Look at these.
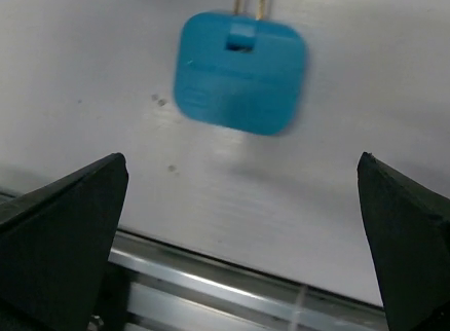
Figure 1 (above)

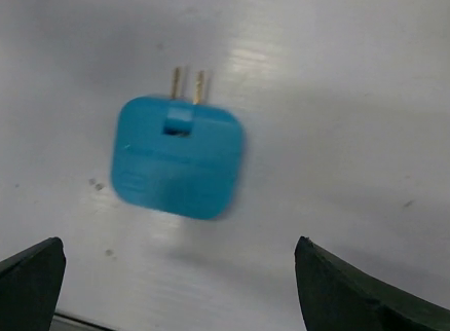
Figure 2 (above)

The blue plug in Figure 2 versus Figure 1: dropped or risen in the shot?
dropped
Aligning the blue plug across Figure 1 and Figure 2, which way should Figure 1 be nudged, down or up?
down
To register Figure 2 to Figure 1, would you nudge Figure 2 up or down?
up
